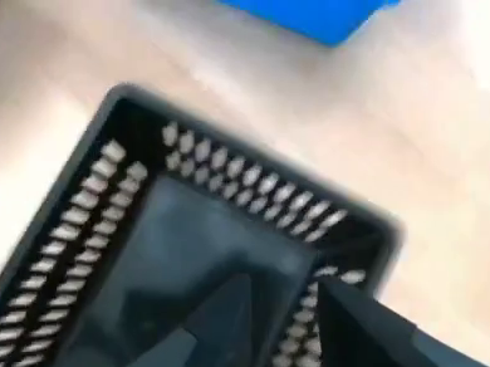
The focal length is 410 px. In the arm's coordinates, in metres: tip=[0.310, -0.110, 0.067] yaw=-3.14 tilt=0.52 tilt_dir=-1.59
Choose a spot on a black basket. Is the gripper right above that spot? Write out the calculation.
Black basket: at (156, 167)
Going straight down, the gripper lands at: (267, 294)
Gap right in the image: about -0.050 m
Gap up in the image: about 0.055 m
Image right, in the arm's axes = (cos(yaw), sin(yaw)) = (cos(-3.14), sin(-3.14)) = (-1.000, -0.002)
Image up, in the arm's axes = (-sin(yaw), cos(yaw)) = (0.002, -1.000)
Move = gap right * image right + gap up * image up = -0.050 * (-1.000, -0.002) + 0.055 * (0.002, -1.000) = (0.050, -0.055) m
Target = tip + move = (0.310, -0.110) + (0.050, -0.055) = (0.360, -0.165) m
Length of the move = sqrt(0.050^2 + (-0.055)^2) = 0.074 m
Lined up (within 0.02 m)? 0.074 >= 0.02, so no
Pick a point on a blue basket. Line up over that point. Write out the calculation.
Blue basket: at (327, 19)
Going straight down, the gripper lands at: (267, 294)
Gap right in the image: about 0.025 m
Gap up in the image: about 0.119 m
Image right, in the arm's axes = (cos(yaw), sin(yaw)) = (cos(-3.14), sin(-3.14)) = (-1.000, -0.002)
Image up, in the arm's axes = (-sin(yaw), cos(yaw)) = (0.002, -1.000)
Move = gap right * image right + gap up * image up = 0.025 * (-1.000, -0.002) + 0.119 * (0.002, -1.000) = (-0.025, -0.119) m
Target = tip + move = (0.310, -0.110) + (-0.025, -0.119) = (0.285, -0.229) m
Length of the move = sqrt((-0.025)^2 + (-0.119)^2) = 0.122 m
Lined up already (within 0.02 m)? 0.122 >= 0.02, so no
